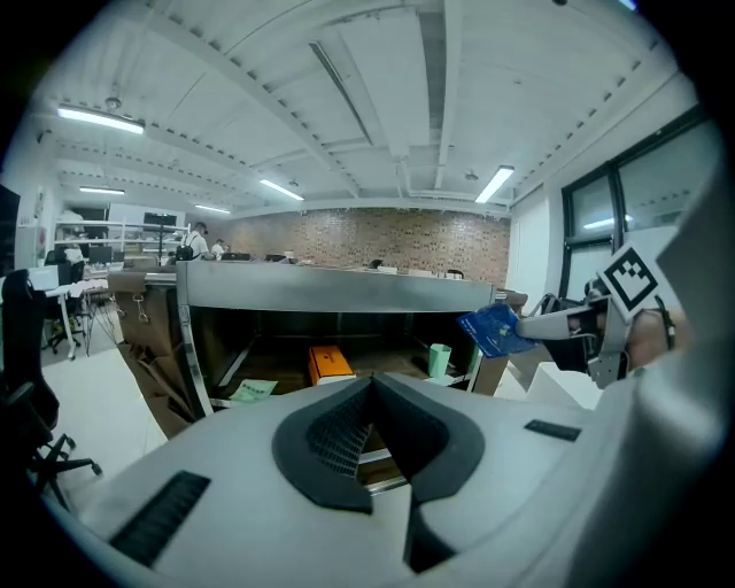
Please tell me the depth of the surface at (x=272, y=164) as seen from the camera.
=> 2.584 metres
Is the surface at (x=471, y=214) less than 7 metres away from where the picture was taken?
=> yep
